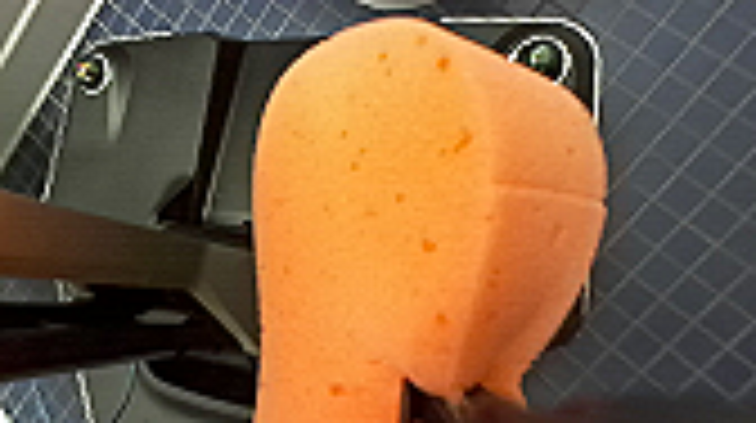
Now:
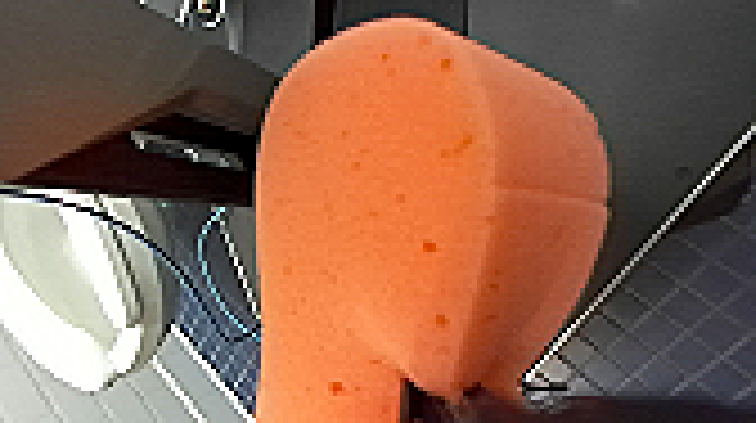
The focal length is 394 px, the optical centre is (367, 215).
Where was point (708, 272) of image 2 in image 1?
[558, 379]
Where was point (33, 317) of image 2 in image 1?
out of view
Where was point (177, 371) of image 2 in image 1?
out of view
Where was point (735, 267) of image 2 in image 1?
[578, 375]
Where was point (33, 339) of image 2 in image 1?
out of view
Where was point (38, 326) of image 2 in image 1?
out of view
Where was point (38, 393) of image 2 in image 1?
out of view
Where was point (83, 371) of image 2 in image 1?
out of view
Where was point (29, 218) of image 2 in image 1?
out of view
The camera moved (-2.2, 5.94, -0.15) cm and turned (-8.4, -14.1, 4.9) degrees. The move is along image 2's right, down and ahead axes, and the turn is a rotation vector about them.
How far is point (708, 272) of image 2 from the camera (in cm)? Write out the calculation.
In image 1: (558, 379)
Lens distortion: small
Corrected for the turn = (558, 379) rotated by (8.4, 14.1, -4.9) degrees = (696, 313)
Parallax in y = 313 - 272 = 41 px
Pixels from centre = 313 - 215 = 98 px
Depth = (focal length * move down - pixels from centre * move ahead) / parallax = (394 * 5.94 - 98 * (-0.15)) / 41 = (2340.36 - (-14.7)) / 41 = 2355.06 / 41 = 57.4 cm
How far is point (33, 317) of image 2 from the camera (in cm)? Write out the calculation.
In image 1: out of view, so can't triangulate
Depth: about 70.6 cm
